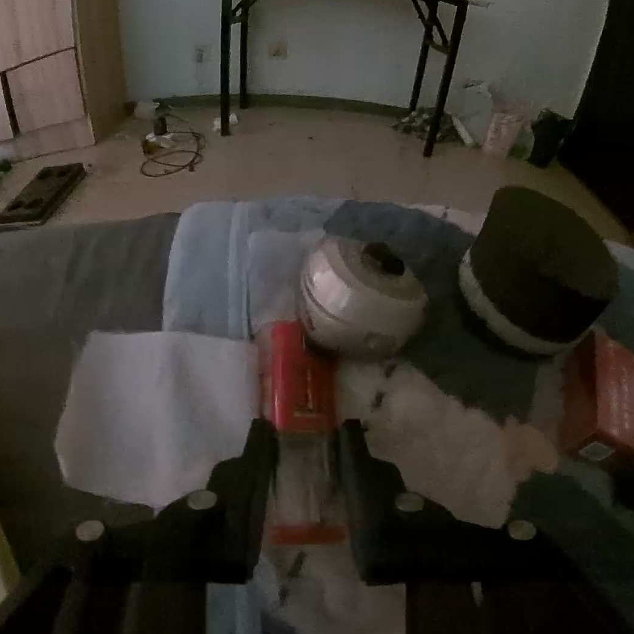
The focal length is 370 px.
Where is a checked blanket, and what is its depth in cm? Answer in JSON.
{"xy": [428, 447], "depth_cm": 12.8}
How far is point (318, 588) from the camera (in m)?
0.102
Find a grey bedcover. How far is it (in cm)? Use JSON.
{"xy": [4, 290], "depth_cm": 16.3}
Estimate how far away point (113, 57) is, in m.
1.131
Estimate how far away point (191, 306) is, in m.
0.162
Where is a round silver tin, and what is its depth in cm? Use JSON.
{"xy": [361, 302], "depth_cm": 12.4}
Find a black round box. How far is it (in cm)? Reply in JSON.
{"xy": [537, 266], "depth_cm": 10.5}
